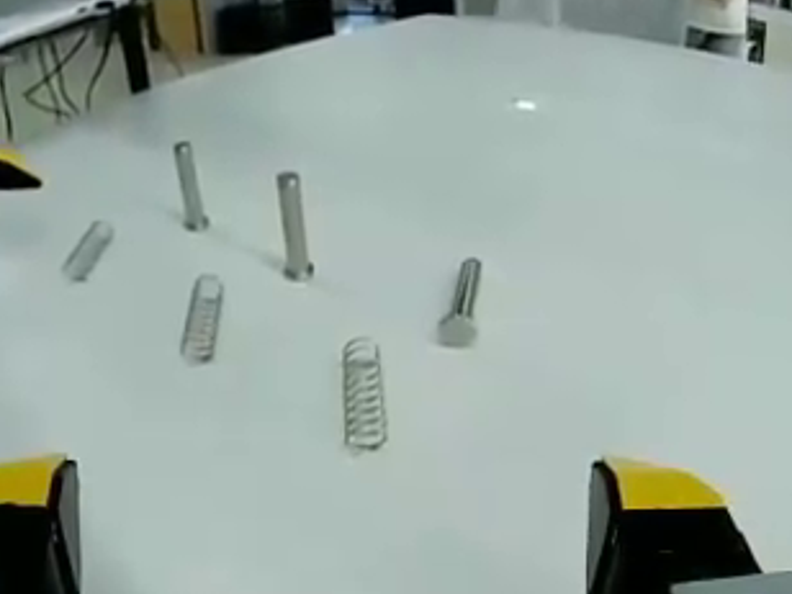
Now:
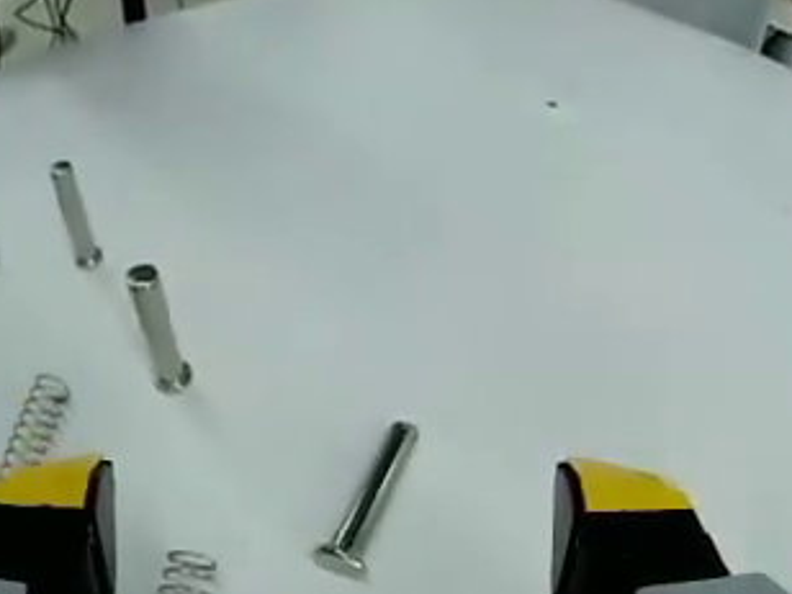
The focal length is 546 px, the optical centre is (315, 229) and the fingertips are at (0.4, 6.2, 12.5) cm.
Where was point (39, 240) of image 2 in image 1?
[146, 218]
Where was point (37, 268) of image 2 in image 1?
[151, 236]
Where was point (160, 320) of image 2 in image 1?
[297, 219]
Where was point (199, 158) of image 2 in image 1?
[255, 163]
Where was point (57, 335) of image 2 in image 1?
[192, 269]
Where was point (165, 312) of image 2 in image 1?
[300, 214]
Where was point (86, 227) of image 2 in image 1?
[197, 197]
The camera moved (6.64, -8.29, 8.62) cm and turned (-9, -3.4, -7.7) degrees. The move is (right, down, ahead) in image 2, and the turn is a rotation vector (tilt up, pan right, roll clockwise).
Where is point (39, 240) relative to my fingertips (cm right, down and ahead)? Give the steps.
Same point in image 1: (146, 218)
Lens distortion: too large to triangulate
Depth by eye ≈ 28.6 cm
Right of the camera ≈ -15.8 cm
Down from the camera ≈ 0.6 cm
Offset = (right, down, depth) - fingertips = (-15.8, 0.6, 28.6) - (0.4, 6.2, 12.5) = (-16.2, -5.6, 16.1) cm
Between the fingers? no
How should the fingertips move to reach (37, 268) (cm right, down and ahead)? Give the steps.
Same point in image 1: (151, 236)
Lens distortion: too large to triangulate
Depth by eye ≈ 26.7 cm
Right of the camera ≈ -15.0 cm
Down from the camera ≈ 2.1 cm
Offset = (right, down, depth) - fingertips = (-15.0, 2.1, 26.7) - (0.4, 6.2, 12.5) = (-15.4, -4.1, 14.2) cm
Between the fingers? no
